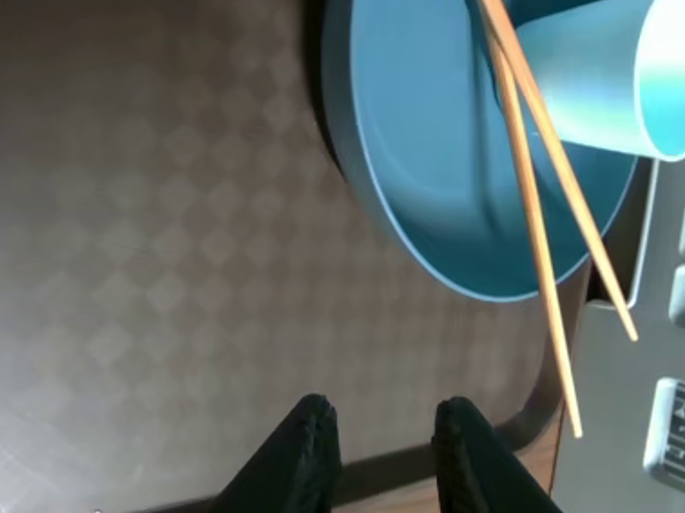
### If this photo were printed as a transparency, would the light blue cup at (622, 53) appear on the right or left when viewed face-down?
left

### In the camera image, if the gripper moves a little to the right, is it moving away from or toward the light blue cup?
toward

